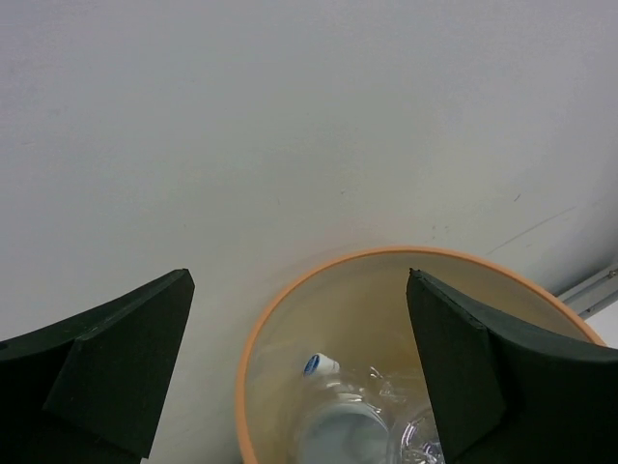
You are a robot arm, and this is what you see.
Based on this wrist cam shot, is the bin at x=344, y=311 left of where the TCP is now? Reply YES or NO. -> NO
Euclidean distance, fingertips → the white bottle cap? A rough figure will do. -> 223mm
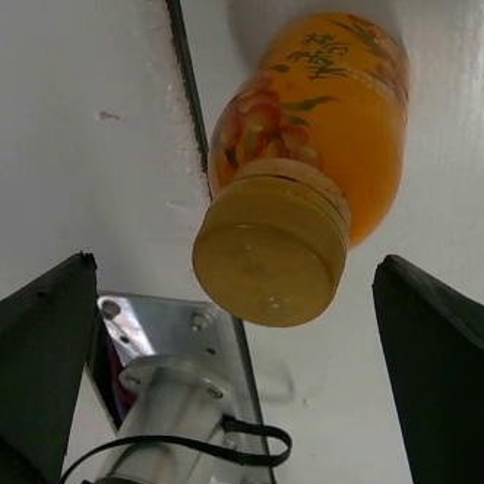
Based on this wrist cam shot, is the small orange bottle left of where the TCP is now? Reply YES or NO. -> NO
